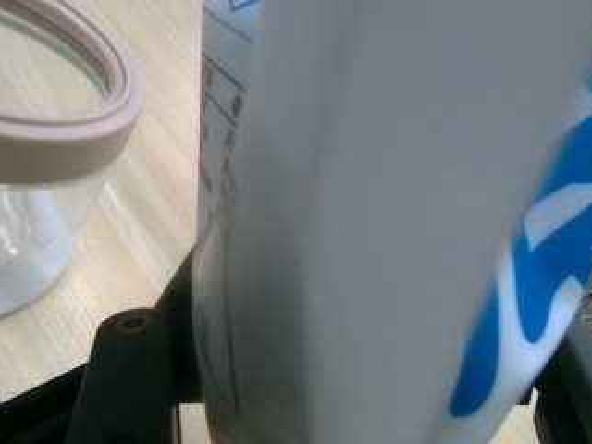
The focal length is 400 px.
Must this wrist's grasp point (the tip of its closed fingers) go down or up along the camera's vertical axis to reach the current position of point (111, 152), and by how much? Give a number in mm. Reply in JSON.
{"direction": "up", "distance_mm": 26}

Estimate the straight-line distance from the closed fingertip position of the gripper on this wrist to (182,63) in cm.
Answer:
28.9

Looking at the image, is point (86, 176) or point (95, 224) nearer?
point (86, 176)

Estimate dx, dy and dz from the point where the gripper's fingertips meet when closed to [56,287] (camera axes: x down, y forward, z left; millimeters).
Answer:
(20, 52, 108)

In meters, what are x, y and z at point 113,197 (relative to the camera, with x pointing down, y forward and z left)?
(-0.013, 0.211, 0.095)

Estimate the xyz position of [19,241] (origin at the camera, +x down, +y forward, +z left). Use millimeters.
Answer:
(8, 166, 114)

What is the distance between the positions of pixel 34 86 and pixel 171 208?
10.2 cm

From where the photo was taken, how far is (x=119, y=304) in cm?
17.7

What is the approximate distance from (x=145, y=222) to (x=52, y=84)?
0.105m

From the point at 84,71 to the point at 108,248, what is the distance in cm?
8.8

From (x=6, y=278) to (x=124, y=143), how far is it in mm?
82

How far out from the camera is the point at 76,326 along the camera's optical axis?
0.160 metres

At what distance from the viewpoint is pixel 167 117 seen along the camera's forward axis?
283 millimetres

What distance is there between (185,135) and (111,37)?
15.3cm

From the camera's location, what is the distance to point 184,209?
9.34 inches

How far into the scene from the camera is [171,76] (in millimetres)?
318

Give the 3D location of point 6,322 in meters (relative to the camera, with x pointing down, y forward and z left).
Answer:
(0.037, 0.146, 0.105)

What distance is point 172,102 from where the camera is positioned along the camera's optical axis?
11.72 inches

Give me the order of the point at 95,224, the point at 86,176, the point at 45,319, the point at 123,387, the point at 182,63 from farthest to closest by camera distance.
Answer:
the point at 182,63 > the point at 95,224 > the point at 45,319 > the point at 86,176 > the point at 123,387

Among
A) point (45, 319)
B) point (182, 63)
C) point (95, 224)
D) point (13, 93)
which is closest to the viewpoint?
point (45, 319)

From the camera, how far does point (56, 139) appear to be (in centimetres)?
9.3

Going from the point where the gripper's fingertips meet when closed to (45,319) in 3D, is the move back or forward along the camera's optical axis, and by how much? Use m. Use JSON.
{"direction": "forward", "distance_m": 0.043}

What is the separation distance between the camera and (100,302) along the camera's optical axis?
17.2cm

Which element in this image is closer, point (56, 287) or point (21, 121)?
point (21, 121)

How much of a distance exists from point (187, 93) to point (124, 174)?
12.0 cm

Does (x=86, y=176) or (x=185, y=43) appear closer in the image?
(x=86, y=176)

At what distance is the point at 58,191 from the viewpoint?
19.2cm
